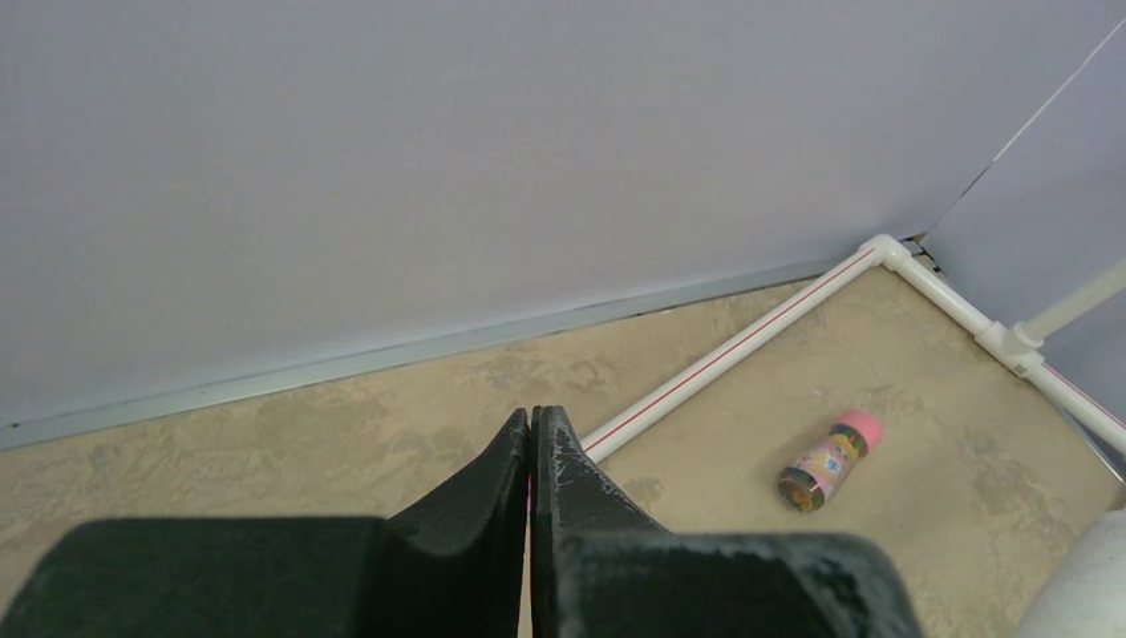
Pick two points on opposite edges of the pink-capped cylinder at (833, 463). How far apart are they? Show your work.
Actual span ~ 3.7 cm
Opposite edges: (817, 445), (846, 476)
Span in pixels = sqrt((846 - 817)**2 + (476 - 445)**2) = 42 px
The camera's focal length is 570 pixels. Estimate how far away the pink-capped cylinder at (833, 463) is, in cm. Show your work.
Depth = focal length * actual span / span in pixels = 570 * 3.7 / 42 = 50.2 cm
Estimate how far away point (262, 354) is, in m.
0.52
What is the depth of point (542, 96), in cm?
40.3
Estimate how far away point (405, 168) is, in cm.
41.1
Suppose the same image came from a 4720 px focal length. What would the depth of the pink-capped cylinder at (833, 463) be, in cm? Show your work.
Depth = focal length * actual span / span in pixels = 4720 * 3.7 / 42 = 415.8 cm
